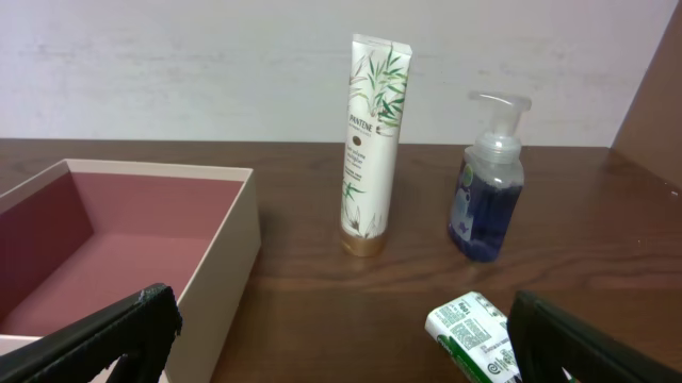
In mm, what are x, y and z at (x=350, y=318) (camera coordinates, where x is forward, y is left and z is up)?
(295, -10, -110)

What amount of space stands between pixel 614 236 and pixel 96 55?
0.76 m

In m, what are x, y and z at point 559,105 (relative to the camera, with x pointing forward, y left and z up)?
(0.598, -0.387, 0.147)

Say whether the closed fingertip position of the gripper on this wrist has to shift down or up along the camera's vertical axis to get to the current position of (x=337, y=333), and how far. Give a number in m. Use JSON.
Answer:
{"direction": "down", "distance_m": 0.083}

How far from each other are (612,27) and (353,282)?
1.878 feet

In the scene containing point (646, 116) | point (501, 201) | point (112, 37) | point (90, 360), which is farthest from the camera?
point (646, 116)

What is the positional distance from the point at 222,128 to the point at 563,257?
529mm

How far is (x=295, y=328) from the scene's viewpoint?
0.934ft

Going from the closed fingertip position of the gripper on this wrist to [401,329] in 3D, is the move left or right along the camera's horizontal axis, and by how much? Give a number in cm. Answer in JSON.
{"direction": "right", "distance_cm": 5.3}

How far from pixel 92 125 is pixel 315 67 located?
0.40 metres

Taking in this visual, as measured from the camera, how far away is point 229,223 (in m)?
0.26

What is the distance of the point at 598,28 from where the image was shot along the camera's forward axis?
53.3 cm

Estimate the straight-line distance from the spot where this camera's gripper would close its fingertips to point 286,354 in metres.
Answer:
0.20

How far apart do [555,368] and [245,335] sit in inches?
9.66

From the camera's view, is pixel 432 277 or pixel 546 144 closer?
pixel 432 277

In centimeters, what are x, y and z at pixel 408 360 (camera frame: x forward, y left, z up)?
(26.4, -5.4, -13.1)

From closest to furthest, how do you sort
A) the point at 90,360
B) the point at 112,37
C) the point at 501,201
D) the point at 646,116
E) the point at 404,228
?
the point at 90,360 < the point at 501,201 < the point at 404,228 < the point at 112,37 < the point at 646,116

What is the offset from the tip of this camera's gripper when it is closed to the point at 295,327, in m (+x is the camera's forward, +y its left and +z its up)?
(0.191, 0.035, -0.079)

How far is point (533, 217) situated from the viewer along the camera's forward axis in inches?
17.19

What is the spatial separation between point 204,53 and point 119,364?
0.54 meters

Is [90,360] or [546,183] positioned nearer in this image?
[90,360]

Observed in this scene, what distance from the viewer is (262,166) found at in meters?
0.53

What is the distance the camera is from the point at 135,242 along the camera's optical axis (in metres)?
0.37

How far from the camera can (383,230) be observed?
35.5 cm

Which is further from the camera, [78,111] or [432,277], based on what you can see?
[78,111]

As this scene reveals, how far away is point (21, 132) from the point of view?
0.59m

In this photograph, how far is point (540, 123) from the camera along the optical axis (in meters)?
0.61
